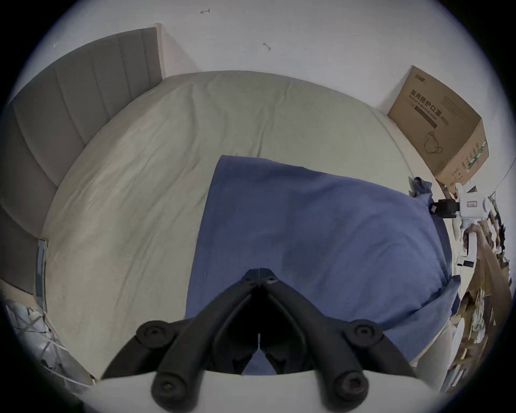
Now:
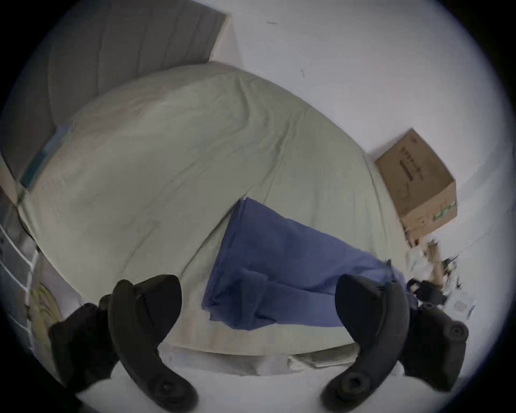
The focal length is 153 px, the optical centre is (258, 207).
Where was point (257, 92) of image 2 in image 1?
[218, 91]
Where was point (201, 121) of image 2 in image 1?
[133, 186]
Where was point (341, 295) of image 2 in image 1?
on the gripper
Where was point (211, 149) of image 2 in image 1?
[145, 236]
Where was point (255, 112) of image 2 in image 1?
[212, 122]
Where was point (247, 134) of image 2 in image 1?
[197, 170]
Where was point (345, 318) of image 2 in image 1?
on the gripper
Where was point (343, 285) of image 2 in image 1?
on the gripper
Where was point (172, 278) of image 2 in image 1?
on the gripper
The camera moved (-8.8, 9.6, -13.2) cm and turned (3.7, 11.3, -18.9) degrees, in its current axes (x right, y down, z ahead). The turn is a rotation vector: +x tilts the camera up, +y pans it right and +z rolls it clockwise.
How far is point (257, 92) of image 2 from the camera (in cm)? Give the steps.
Same point in image 1: (218, 91)
Lens distortion: too large to triangulate
Depth ≈ 58.3 cm
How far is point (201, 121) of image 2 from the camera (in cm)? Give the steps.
Same point in image 1: (133, 186)
Lens distortion: too large to triangulate
Depth ≈ 28.3 cm
